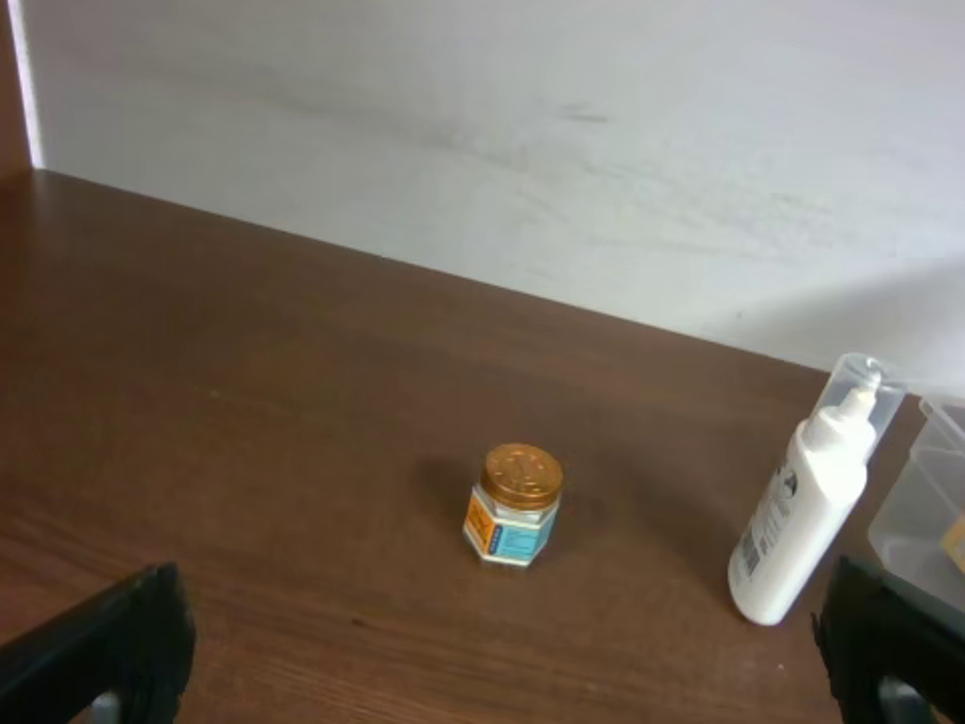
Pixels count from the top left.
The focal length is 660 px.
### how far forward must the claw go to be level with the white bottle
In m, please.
0.161

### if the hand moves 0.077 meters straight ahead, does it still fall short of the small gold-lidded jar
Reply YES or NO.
YES

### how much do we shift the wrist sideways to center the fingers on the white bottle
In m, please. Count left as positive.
-0.133

